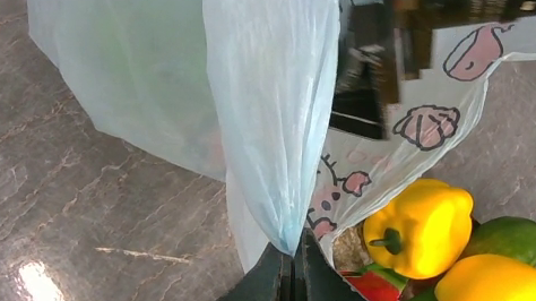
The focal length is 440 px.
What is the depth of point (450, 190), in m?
0.35
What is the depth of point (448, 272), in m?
0.34
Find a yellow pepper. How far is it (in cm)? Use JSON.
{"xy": [417, 235], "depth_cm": 32.2}
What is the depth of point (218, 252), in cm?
34.1
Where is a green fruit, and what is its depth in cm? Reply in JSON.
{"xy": [520, 239], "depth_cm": 38.2}
